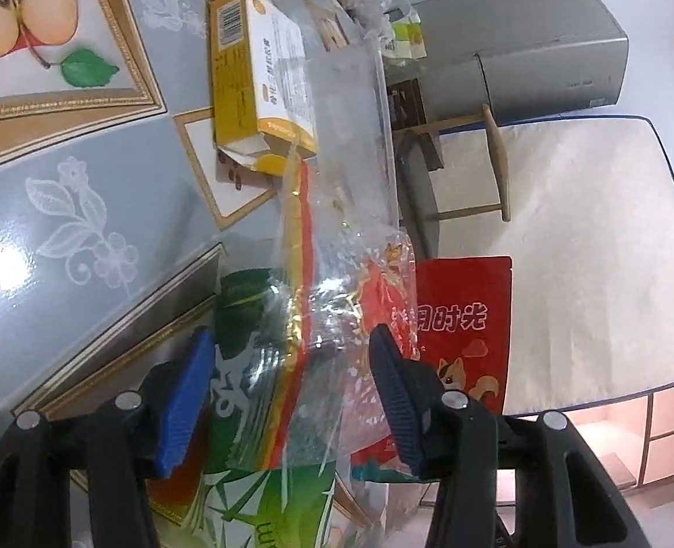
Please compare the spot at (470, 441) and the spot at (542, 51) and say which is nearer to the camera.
Looking at the spot at (470, 441) and the spot at (542, 51), the camera sits closer to the spot at (470, 441).
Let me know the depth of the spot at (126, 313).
Relative to the camera, the spot at (126, 313) sits at a depth of 12.4 cm.
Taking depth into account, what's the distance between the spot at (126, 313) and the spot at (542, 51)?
The spot at (126, 313) and the spot at (542, 51) sit about 189.1 cm from each other.
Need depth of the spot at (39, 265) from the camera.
The estimated depth of the spot at (39, 265) from the camera is 9.0 cm.
